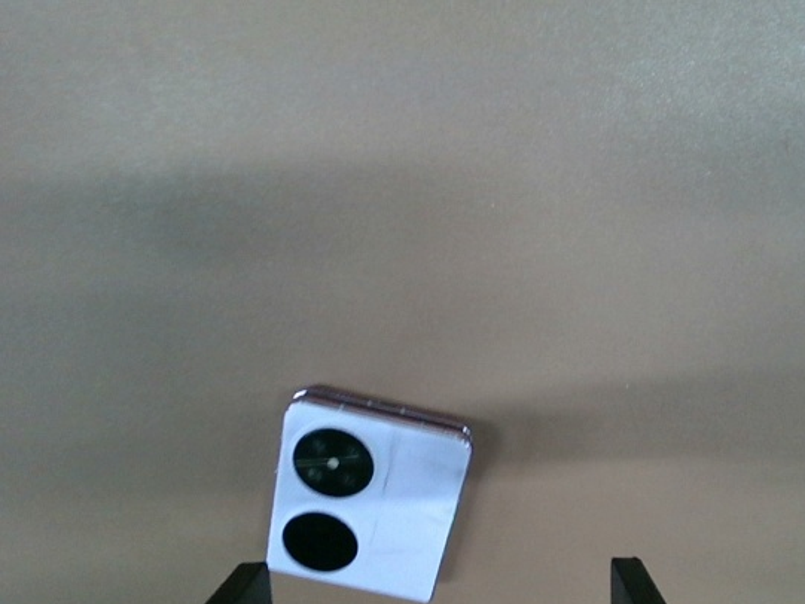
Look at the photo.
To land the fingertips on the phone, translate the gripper 0.030 meters to the left, 0.010 meters up and 0.062 meters forward.
